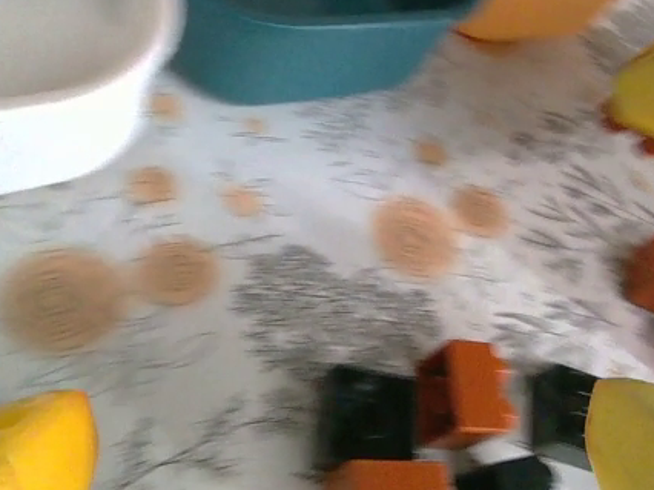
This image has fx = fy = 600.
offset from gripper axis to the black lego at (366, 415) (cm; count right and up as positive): +1.0, -7.9
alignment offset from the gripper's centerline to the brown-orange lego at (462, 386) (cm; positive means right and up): +4.4, -7.6
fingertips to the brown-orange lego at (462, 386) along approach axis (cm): 8.6
